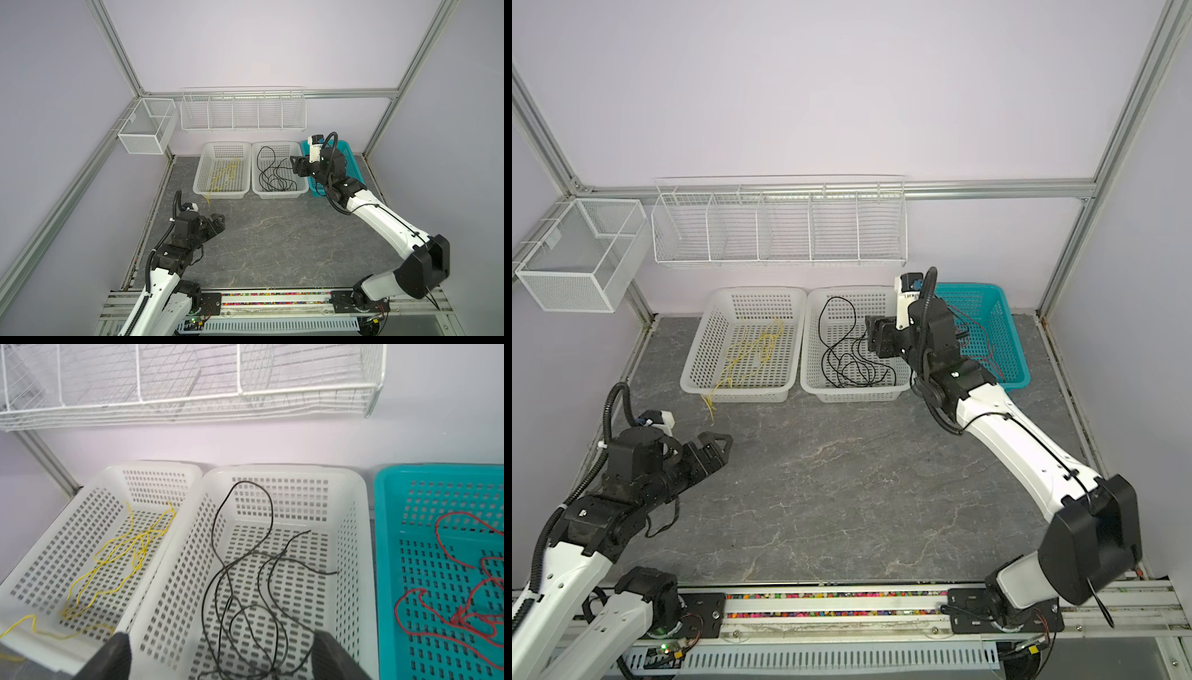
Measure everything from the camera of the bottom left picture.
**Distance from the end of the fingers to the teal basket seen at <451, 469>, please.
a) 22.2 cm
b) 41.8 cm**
b

